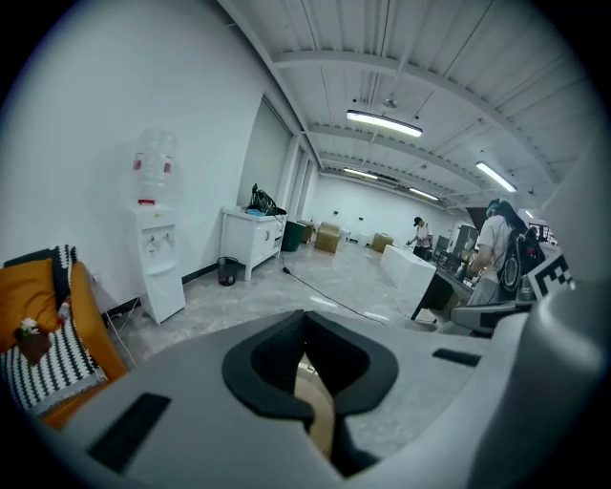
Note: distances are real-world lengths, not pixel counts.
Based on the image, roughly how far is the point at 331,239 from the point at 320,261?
2.986ft

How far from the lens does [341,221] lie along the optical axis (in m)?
5.029

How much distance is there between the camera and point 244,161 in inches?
71.69

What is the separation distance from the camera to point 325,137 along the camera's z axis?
10.675 feet

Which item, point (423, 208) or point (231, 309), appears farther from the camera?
point (423, 208)

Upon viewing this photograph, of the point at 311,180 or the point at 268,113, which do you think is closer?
the point at 268,113

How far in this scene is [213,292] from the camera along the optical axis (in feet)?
4.288

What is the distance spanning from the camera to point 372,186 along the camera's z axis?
456.9 cm

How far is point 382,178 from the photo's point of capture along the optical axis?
14.029ft

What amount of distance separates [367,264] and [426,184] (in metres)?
3.449

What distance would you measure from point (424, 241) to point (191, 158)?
4788 mm

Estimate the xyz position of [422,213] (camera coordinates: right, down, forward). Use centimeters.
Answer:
(427.2, -104.7, 431.0)

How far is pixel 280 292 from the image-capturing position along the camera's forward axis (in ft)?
5.319

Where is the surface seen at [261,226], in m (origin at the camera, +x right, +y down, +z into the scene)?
(-0.496, -0.182, 1.634)

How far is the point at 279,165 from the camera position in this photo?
2.861 meters

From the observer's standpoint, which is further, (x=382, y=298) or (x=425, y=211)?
(x=425, y=211)

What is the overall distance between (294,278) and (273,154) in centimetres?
230.4

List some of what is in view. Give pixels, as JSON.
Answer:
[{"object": "bin wall", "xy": [316, 406]}]
